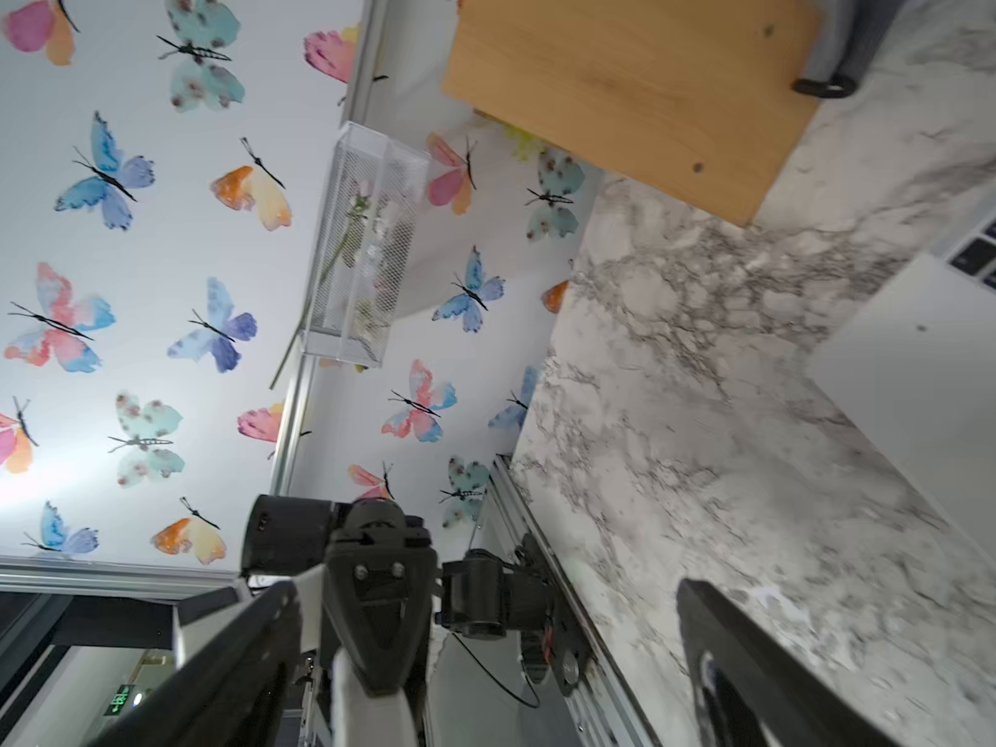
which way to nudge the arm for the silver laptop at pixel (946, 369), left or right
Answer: Right
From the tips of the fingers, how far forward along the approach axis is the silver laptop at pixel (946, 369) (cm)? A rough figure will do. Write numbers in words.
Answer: Fifteen centimetres
